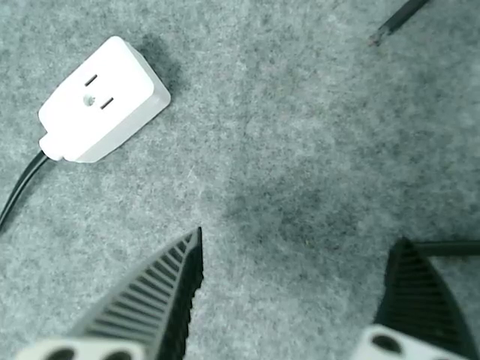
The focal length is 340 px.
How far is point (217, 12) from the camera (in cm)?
12.0
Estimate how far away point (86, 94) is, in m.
0.11
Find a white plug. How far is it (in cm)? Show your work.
Location: (114, 94)
Opposite edges: (43, 152), (148, 63)
Apparent size = √((148 - 43)² + (152 - 63)²) = 138 px
Actual size ≈ 4.8 cm
Depth = focal length × actual size / apparent size = 340 × 4.8 / 138 = 11.8 cm
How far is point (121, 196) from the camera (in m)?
0.13
